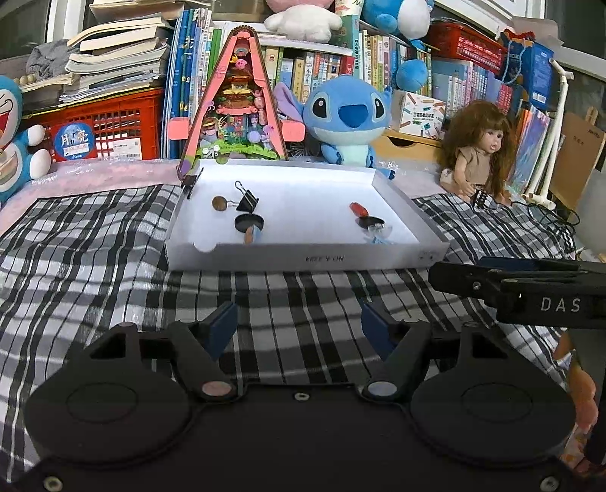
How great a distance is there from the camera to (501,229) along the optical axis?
42.5cm

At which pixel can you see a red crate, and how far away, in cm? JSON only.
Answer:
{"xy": [110, 129], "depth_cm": 40.6}

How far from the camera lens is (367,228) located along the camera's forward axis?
13.90 inches

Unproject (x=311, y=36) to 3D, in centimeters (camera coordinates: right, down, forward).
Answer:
(2.1, -39.7, 45.3)

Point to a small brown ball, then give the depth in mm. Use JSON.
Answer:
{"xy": [219, 203], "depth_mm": 336}

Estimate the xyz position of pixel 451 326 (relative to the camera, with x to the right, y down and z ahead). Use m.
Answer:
(0.143, 0.084, 0.231)

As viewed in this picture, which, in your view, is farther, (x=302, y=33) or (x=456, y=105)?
(x=456, y=105)

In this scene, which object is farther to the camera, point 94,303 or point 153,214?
point 153,214

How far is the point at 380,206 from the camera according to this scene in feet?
1.36

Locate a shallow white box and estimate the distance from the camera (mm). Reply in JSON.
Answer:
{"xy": [303, 259], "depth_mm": 260}

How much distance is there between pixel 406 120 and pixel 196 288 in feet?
1.79

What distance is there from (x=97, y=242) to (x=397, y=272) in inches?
12.93

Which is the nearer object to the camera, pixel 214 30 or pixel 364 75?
pixel 214 30

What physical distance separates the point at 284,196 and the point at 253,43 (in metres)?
0.23

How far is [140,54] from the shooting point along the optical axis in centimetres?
34.3

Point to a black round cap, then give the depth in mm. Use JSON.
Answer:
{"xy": [248, 222], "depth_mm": 317}

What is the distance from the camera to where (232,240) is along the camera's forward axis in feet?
0.96

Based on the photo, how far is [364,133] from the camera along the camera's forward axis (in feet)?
1.41

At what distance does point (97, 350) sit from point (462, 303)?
308 millimetres

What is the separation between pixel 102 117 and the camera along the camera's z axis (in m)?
0.39

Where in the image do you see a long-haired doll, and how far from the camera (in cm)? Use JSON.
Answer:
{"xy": [479, 148], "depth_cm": 50.1}

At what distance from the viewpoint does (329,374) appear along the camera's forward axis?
18.4cm

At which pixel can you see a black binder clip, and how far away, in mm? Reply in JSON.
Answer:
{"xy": [247, 201], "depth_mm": 346}
